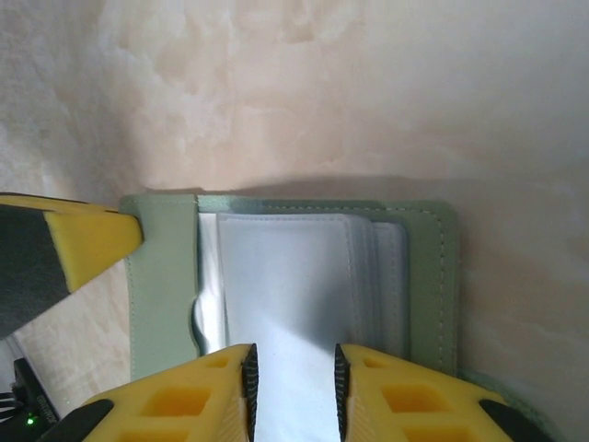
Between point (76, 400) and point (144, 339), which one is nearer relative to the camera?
point (144, 339)

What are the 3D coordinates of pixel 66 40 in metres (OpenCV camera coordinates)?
(-0.135, -0.109, 0.212)

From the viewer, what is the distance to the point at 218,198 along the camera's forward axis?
0.138 m

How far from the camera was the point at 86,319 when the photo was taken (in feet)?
0.867

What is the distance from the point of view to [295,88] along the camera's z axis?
4.26 inches

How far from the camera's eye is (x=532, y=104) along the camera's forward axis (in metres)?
0.071

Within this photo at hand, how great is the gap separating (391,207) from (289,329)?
1.88 inches

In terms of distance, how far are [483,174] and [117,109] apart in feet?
0.577

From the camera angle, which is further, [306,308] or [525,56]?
[306,308]

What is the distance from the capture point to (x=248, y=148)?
0.125 meters

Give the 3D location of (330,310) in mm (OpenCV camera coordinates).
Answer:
(10, 23, 98)

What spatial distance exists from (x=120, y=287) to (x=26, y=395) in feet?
0.984

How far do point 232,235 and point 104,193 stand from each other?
0.127 m

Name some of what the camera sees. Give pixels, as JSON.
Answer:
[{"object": "clear pockets", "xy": [285, 276]}]

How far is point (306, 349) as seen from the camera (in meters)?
0.107

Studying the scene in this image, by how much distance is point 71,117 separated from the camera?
8.87 inches

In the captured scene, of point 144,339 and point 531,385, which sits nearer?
point 531,385

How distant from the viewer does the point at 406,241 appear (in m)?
0.090
